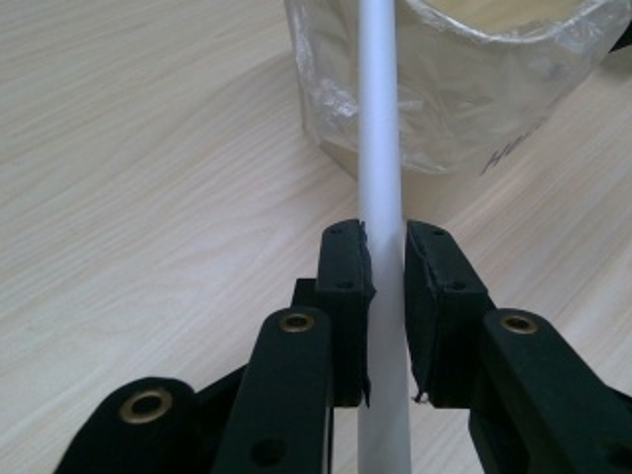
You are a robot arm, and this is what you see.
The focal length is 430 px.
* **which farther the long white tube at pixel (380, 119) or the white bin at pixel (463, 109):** the white bin
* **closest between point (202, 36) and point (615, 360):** point (615, 360)
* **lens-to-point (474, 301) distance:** 7.5 centimetres
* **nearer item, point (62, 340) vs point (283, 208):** point (62, 340)
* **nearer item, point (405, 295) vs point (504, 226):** point (405, 295)
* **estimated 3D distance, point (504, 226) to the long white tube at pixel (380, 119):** 19.7 centimetres
